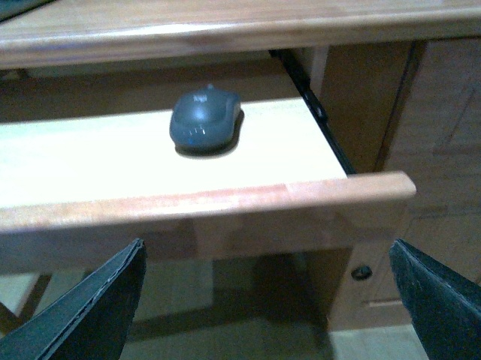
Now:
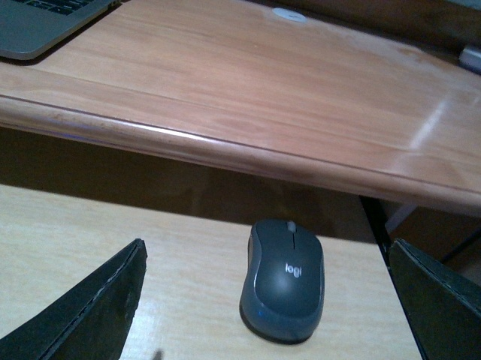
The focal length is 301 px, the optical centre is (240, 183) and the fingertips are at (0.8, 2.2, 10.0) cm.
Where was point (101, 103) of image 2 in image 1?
[42, 31]
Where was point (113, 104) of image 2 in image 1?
[52, 31]
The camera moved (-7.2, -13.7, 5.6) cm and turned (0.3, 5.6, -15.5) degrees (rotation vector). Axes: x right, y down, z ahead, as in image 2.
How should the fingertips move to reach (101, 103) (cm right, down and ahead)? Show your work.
Match in image 1: (42, 31)
Lens distortion: small
Corrected for the turn = (42, 31) rotated by (-0.3, -5.6, 15.5) degrees = (50, -31)
Parallax in y = -31 - 103 = -134 px
Pixels from centre = -31 - 183 = -214 px
Depth = (focal length · move down - pixels from centre · move ahead) / parallax = (301 · (-13.7) - (-214) · 5.6) / (-134) = (-4123.7 - (-1198.4)) / (-134) = -2925.3 / (-134) = 21.8 cm
Right of the camera ≈ -10.2 cm
Down from the camera ≈ -5.9 cm
From the fingertips = (right, down, depth) - fingertips = (-10.2, -5.9, 21.8) - (0.8, 2.2, 10.0) = (-11.0, -8.1, 11.8) cm
Between the fingers? no
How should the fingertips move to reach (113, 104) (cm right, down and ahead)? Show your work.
Match in image 1: (52, 31)
Lens distortion: small
Corrected for the turn = (52, 31) rotated by (-0.3, -5.6, 15.5) degrees = (61, -28)
Parallax in y = -28 - 104 = -132 px
Pixels from centre = -28 - 183 = -211 px
Depth = (focal length · move down - pixels from centre · move ahead) / parallax = (301 · (-13.7) - (-211) · 5.6) / (-132) = (-4123.7 - (-1181.6)) / (-132) = -2942.1 / (-132) = 22.3 cm
Right of the camera = (x - centre x) · depth / focal length = (113 - 240) · 22.3 / 301 = -9.4 cm
Down from the camera = (y - centre y) · depth / focal length = (104 - 183) · 22.3 / 301 = -5.9 cm
From the fingertips = (right, down, depth) - fingertips = (-9.4, -5.9, 22.3) - (0.8, 2.2, 10.0) = (-10.2, -8.1, 12.3) cm
Between the fingers? no
